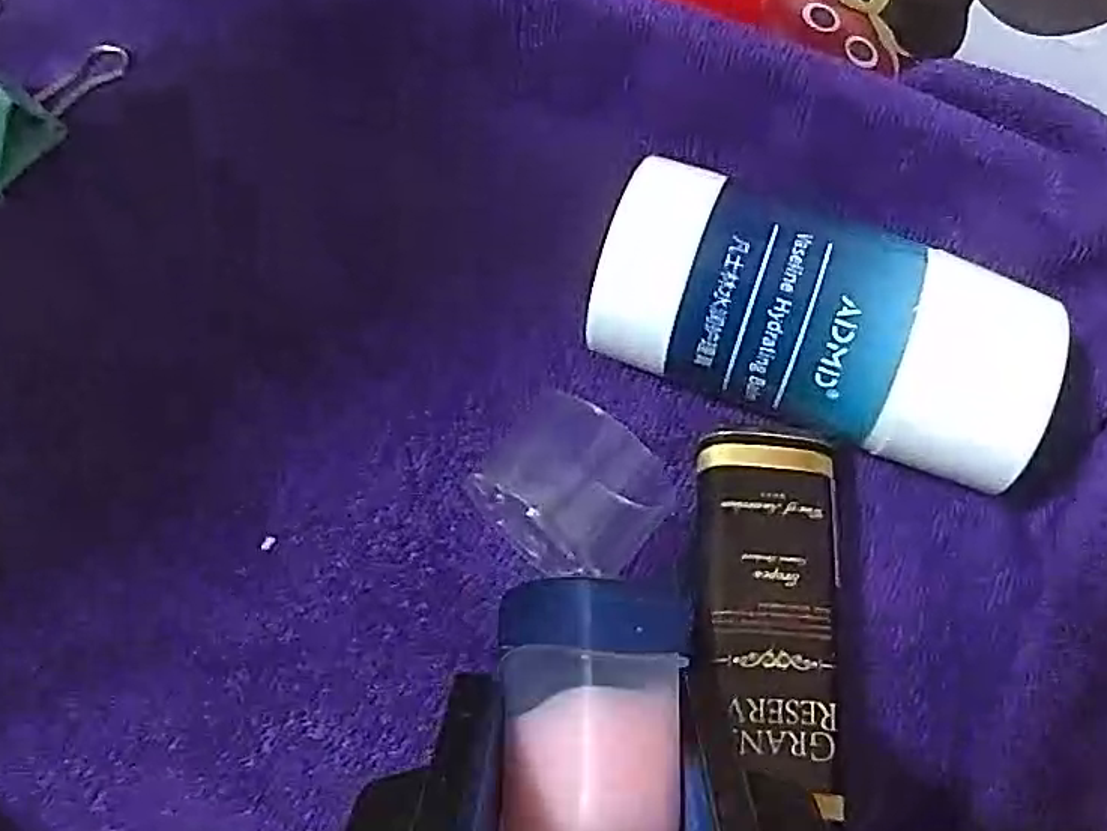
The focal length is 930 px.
1. What's the grasp width for the bottle near (871,337)?
1.3 inches.
2. Depth to the blue cap near (606,615), please.
4.3 inches.
3. What's the camera depth reading for the bottle near (871,337)?
5.2 inches.
